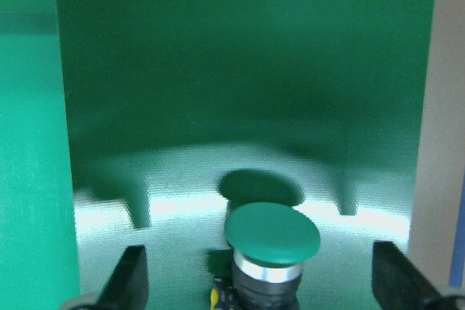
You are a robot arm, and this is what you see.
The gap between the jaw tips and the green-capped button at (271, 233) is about 0.8 in.
